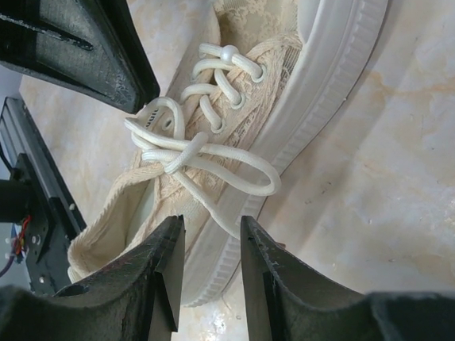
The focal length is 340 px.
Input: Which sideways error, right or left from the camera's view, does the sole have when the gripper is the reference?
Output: right
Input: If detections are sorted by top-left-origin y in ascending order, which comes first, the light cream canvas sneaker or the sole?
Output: the sole
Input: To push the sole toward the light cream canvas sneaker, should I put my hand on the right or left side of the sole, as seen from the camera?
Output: right
